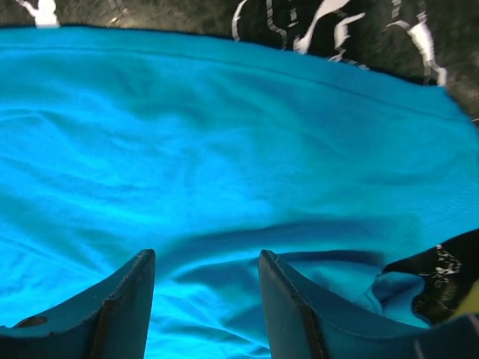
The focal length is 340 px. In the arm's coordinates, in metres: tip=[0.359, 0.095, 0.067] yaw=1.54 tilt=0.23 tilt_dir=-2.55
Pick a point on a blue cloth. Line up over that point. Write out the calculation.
Blue cloth: pixel (86, 148)
Spot straight below the gripper: (220, 184)
Error right in the image ≈ -0.073 m
Error up in the image ≈ 0.020 m
Image right, in the arm's axes = (cos(yaw), sin(yaw)) = (cos(1.54), sin(1.54)) = (0.031, 1.000)
Image up, in the arm's axes = (-sin(yaw), cos(yaw)) = (-1.000, 0.031)
Move = error right · image right + error up · image up = -0.073 · (0.031, 1.000) + 0.020 · (-1.000, 0.031) = (-0.022, -0.072) m
New position = tip + move = (0.359, 0.095) + (-0.022, -0.072) = (0.337, 0.023) m
Length of the move = √((-0.022)² + (-0.072)²) = 0.075 m
Lined up to begin with (within 0.02 m)? 0.075 ≥ 0.02, so no
